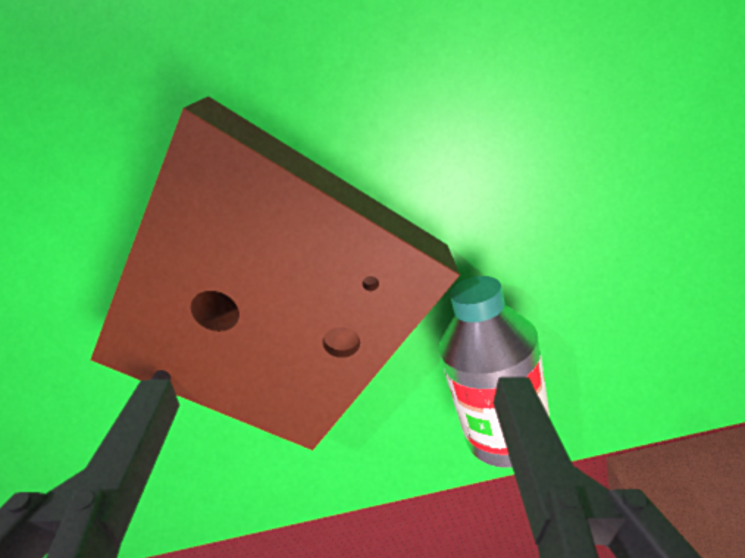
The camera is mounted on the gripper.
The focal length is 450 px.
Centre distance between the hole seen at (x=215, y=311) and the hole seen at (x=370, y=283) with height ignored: 93 millimetres
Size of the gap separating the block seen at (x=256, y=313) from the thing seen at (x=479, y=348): 9 millimetres
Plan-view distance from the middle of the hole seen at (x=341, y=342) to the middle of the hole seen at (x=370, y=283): 45 millimetres
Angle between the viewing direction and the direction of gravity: 28°
